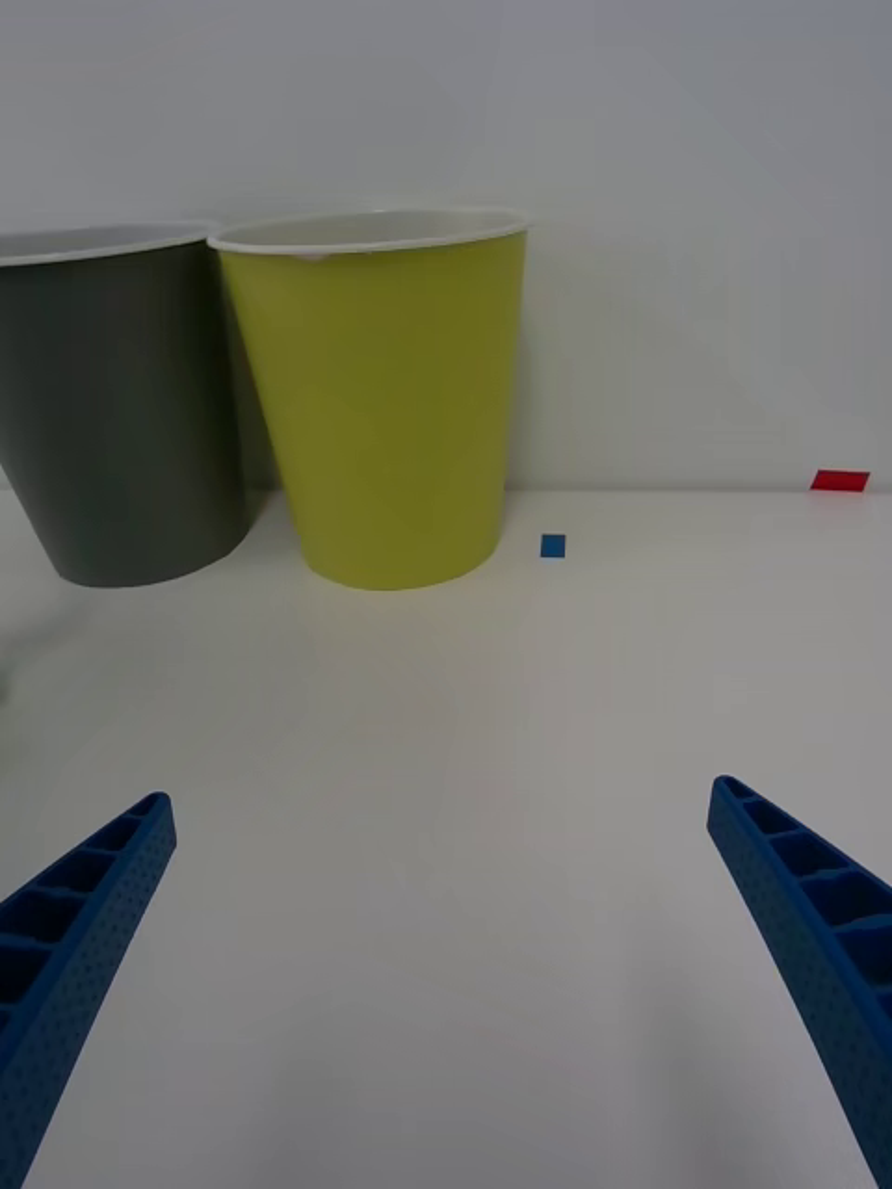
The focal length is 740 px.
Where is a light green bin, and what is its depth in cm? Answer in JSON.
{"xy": [381, 392], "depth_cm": 44.1}
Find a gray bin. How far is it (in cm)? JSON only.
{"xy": [121, 400], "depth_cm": 48.7}
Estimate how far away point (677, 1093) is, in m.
0.241
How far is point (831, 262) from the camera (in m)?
0.508
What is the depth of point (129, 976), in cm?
29.9
